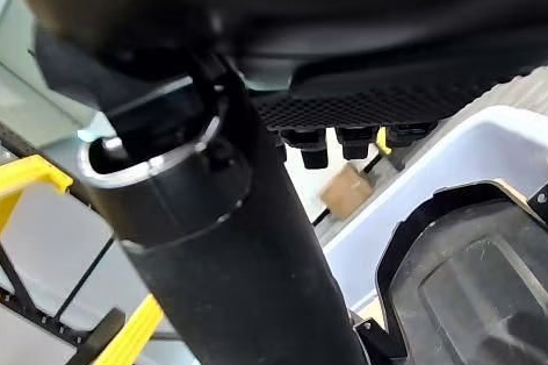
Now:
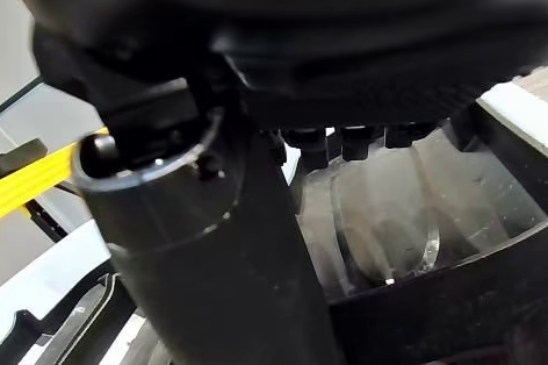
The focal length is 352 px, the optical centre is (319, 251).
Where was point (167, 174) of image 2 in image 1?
moved
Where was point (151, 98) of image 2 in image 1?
on the gripper
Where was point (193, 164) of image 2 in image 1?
moved
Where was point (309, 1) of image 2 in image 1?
on the gripper
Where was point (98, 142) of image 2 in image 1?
on the gripper
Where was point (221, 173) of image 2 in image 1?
on the gripper
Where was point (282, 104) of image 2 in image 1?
on the gripper
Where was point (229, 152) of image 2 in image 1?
on the gripper
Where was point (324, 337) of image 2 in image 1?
on the gripper
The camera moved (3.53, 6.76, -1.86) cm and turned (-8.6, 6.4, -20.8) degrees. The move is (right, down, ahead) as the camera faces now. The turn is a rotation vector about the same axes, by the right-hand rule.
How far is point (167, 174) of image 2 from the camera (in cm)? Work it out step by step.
In image 1: it moved, so can't triangulate
Estimated depth ≈ 5.2 cm
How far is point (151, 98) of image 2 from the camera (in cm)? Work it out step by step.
In image 1: it moves with the camera, so can't triangulate
Estimated depth ≈ 5.2 cm
